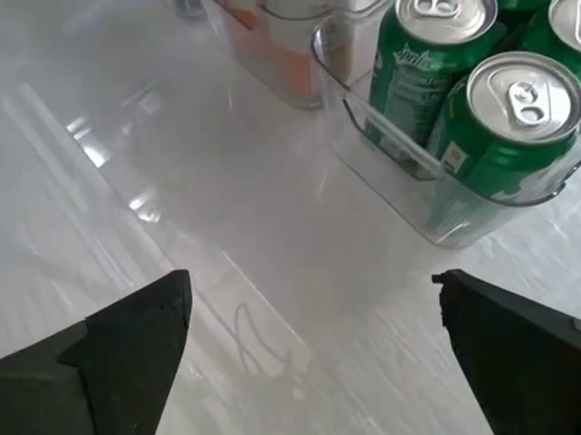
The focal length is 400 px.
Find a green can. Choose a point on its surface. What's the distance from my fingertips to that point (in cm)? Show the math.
Where the fingertips would meet: pixel (321, 286), depth ≈ 10.9 cm
Green can: pixel (512, 114), depth ≈ 19.0 cm
Ahead = object depth - fingertip depth = 19.0 - 10.9 = 8.1 cm
Right of the fingertips ≈ 10.0 cm
Down from the fingertips ≈ -6.9 cm
Straight-line distance = √(ahead² + right² + down²) = √(8.1² + 10.0² + (-6.9)²) = 14.6 cm
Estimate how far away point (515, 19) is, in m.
0.227
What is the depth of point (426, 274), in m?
0.293
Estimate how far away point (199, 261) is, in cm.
31.3
